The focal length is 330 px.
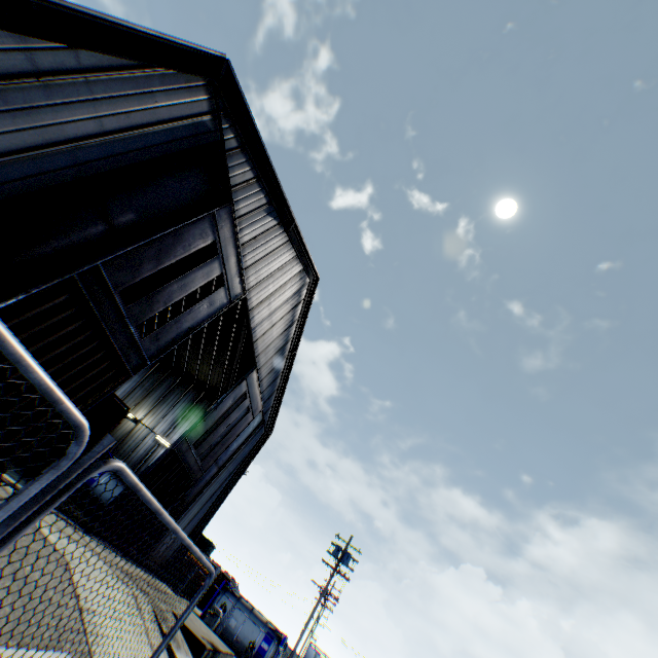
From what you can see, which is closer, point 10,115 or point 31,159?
point 10,115

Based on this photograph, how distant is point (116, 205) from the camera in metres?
9.93

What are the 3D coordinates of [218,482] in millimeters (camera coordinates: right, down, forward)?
(-7543, 10490, 22453)

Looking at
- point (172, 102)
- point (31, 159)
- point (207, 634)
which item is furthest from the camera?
point (207, 634)

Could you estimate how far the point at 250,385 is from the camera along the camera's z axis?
66.5 ft

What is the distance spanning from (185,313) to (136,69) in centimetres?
774

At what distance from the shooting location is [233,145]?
12.1 m

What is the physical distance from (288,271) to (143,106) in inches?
421

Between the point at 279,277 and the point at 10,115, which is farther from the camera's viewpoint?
the point at 279,277

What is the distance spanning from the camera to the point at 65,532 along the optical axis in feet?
34.5

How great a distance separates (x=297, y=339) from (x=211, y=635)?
17028mm

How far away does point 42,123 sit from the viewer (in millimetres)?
7410

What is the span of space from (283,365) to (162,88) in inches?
677

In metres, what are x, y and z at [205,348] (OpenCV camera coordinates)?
(-10.47, 1.61, 27.81)

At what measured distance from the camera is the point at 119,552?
15930 millimetres

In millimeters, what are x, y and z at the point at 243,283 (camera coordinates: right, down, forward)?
(-4069, -2169, 15594)

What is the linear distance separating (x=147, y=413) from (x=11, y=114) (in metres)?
25.3

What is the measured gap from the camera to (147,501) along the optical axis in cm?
249

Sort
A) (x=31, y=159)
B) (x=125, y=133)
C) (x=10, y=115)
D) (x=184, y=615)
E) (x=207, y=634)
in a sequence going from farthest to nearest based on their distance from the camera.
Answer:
(x=207, y=634)
(x=125, y=133)
(x=31, y=159)
(x=10, y=115)
(x=184, y=615)

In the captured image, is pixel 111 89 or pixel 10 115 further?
pixel 111 89

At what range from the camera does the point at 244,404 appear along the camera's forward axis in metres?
20.6

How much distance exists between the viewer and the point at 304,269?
2033 cm

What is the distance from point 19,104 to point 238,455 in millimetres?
21410
